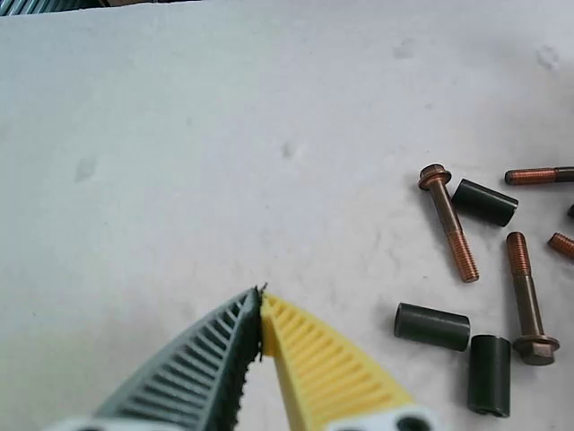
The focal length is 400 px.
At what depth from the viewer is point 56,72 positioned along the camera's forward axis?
344 millimetres

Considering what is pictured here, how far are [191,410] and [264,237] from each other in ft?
0.569

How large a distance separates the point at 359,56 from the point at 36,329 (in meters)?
0.299

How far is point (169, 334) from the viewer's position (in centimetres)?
22.2

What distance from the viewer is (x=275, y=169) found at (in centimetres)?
27.8

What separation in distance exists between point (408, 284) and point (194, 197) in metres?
0.145

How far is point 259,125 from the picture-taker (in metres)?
0.300

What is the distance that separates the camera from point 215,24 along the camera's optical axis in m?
0.368

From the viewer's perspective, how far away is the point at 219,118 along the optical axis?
0.306 meters

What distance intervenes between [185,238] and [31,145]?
151mm

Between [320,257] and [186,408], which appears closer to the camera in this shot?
[186,408]

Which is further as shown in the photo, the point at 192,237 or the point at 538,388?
the point at 192,237

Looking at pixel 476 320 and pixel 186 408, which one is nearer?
pixel 186 408

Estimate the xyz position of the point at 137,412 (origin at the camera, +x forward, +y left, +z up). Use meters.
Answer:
(0.076, 0.028, -0.037)

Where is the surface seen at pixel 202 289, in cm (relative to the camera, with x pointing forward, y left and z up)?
(23.4, 4.9, -4.2)

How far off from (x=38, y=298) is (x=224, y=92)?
19.4cm

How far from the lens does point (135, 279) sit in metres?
0.240

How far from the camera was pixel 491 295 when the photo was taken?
22.3 centimetres

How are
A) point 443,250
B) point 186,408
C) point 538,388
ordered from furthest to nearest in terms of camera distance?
1. point 443,250
2. point 538,388
3. point 186,408

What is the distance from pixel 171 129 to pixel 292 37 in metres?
0.138

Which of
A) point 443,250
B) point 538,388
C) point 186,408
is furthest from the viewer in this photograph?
point 443,250

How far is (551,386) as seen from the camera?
0.198m

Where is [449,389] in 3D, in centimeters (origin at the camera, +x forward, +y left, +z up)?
(20.0, -8.0, -8.5)
